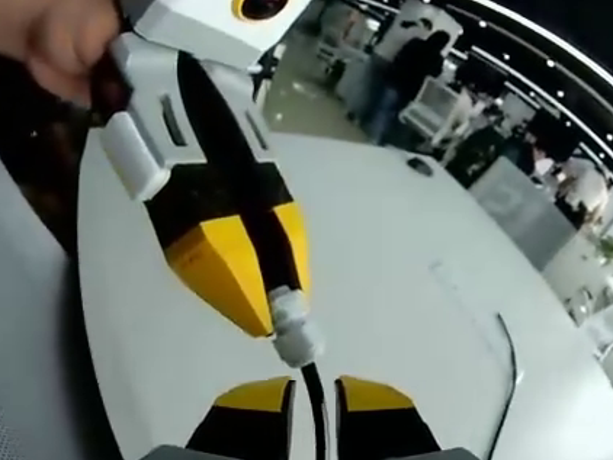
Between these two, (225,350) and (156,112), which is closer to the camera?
(156,112)

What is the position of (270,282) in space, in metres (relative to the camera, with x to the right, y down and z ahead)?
(-0.014, 0.021, 0.120)

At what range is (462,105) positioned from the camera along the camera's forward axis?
8.269 feet

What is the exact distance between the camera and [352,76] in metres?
3.651

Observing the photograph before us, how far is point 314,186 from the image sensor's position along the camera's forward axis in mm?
604

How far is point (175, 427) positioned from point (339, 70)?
459.0 centimetres

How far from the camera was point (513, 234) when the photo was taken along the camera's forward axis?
37.20 inches

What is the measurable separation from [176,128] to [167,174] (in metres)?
0.022

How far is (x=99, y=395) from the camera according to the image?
206mm

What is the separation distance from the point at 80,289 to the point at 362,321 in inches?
14.01

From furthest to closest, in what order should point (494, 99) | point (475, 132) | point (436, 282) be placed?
1. point (494, 99)
2. point (475, 132)
3. point (436, 282)

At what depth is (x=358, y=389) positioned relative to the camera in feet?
0.295

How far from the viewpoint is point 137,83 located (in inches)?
3.63

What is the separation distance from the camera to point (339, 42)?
13.083 ft

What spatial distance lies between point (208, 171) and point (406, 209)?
663 mm

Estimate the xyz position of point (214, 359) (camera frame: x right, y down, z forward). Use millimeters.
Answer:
(-94, 132, 283)

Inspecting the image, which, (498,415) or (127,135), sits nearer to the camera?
(127,135)
